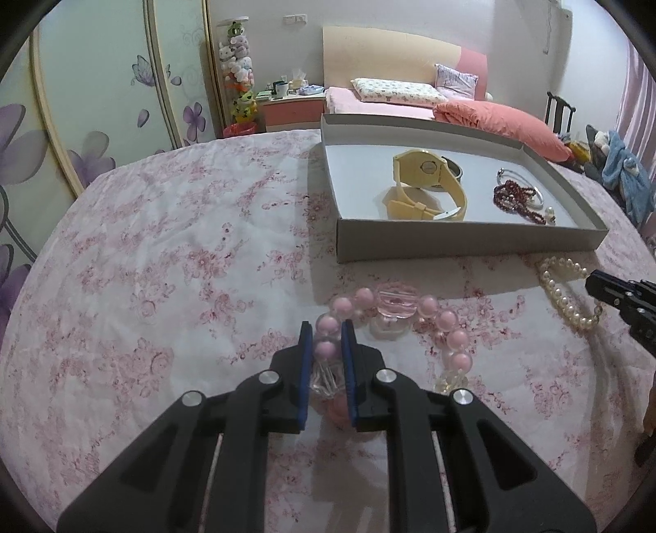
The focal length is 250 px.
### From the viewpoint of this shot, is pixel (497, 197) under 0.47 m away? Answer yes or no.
yes

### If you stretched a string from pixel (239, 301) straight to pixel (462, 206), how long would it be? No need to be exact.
roughly 0.16 m

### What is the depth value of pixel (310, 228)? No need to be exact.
roughly 0.18 m

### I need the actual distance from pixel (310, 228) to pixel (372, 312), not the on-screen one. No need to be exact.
roughly 0.08 m

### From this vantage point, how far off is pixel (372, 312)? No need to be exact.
roughly 0.13 m

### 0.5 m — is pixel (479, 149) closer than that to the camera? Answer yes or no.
yes

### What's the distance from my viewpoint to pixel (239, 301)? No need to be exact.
roughly 0.14 m

